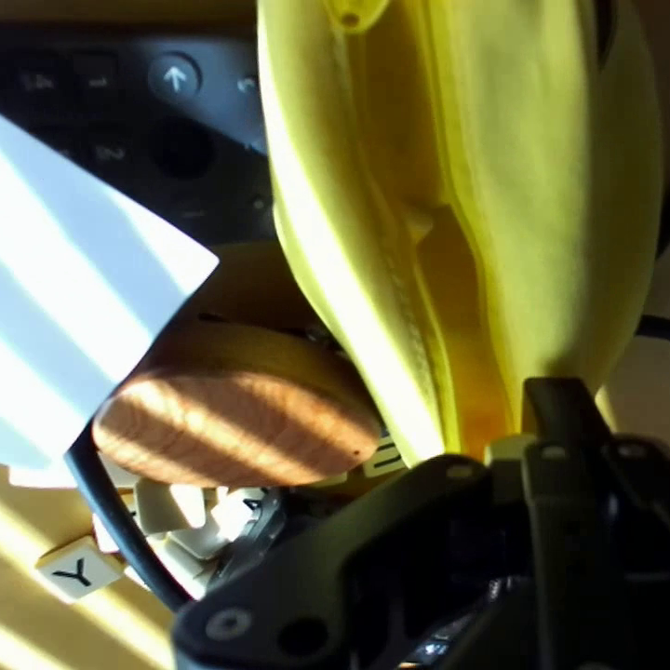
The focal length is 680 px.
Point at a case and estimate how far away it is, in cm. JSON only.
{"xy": [538, 186], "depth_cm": 14.3}
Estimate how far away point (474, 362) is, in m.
0.16
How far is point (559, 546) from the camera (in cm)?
9.3
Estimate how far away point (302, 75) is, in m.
0.12
